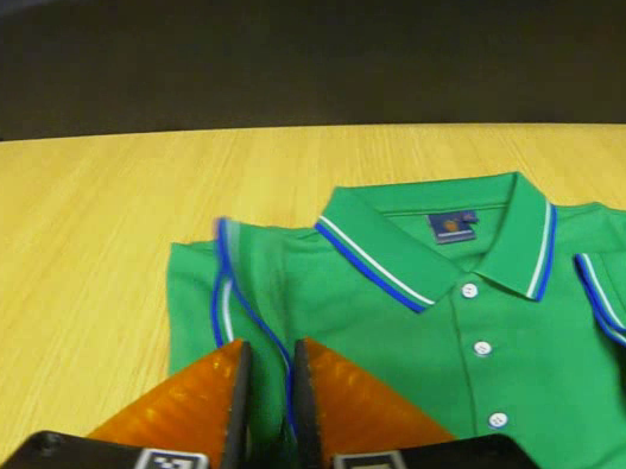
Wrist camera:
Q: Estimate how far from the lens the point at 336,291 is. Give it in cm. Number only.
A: 21.9
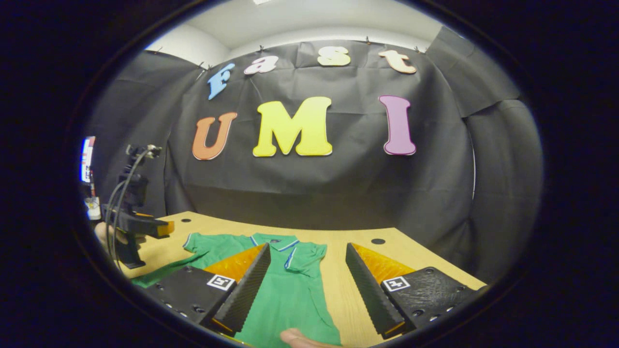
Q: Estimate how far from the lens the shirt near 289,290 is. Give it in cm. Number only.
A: 24.9
